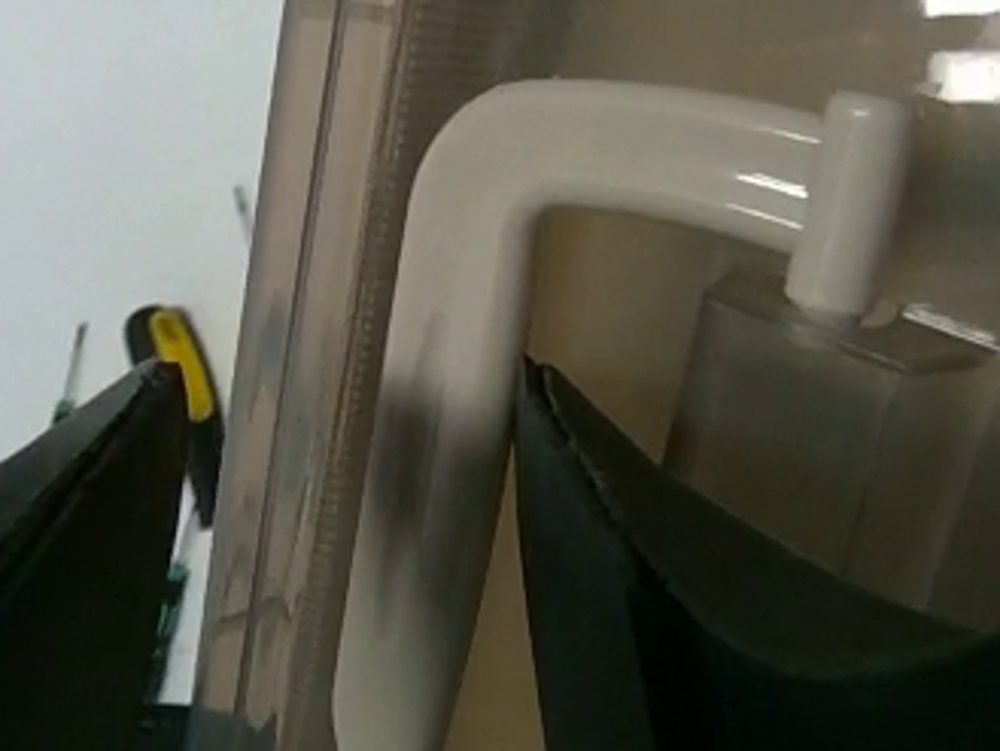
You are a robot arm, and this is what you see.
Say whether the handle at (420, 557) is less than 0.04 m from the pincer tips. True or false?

True.

